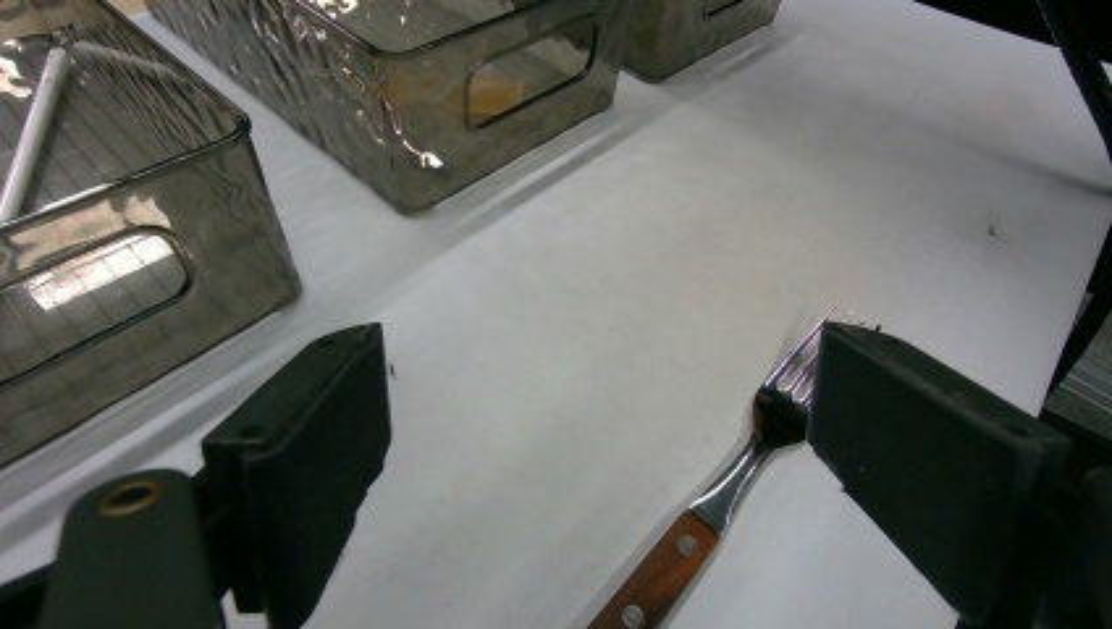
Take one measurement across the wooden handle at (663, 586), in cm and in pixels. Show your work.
Actual span: about 1.4 cm
Endpoints: (637, 566), (678, 599)
Apparent span = sqrt((678 - 637)^2 + (599 - 566)^2) = 53 px
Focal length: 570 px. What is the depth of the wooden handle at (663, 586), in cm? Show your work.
Depth = focal length * actual span / apparent span = 570 * 1.4 / 53 = 15.1 cm
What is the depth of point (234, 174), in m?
0.168
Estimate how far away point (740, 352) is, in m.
0.227
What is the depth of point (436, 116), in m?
0.227
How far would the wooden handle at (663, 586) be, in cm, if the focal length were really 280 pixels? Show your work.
Depth = focal length * actual span / apparent span = 280 * 1.4 / 53 = 7.4 cm
